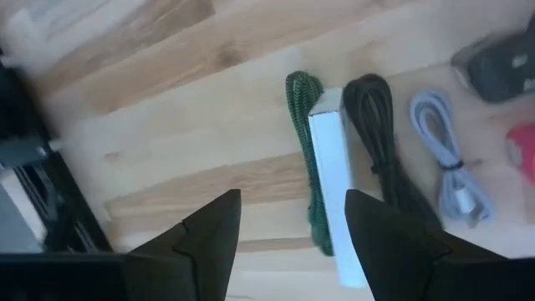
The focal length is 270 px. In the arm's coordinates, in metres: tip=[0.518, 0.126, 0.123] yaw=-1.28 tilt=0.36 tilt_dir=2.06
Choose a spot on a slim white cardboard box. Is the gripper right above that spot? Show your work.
Slim white cardboard box: pixel (335, 136)
Going straight down, the gripper lands at: (317, 152)
Gap right in the picture ≈ 0.009 m
Gap up in the picture ≈ 0.010 m
Picture right, in the arm's axes = (cos(yaw), sin(yaw)) = (cos(-1.28), sin(-1.28)) = (0.287, -0.958)
Picture up, in the arm's axes = (-sin(yaw), cos(yaw)) = (0.958, 0.287)
Move = gap right × picture right + gap up × picture up = 0.009 × (0.287, -0.958) + 0.010 × (0.958, 0.287) = (0.012, -0.006) m
Target = tip + move = (0.518, 0.126) + (0.012, -0.006) = (0.530, 0.120) m
Distance to move = √(0.012² + (-0.006)²) = 0.013 m
Lined up (within 0.02 m)? 0.013 < 0.02, so yes
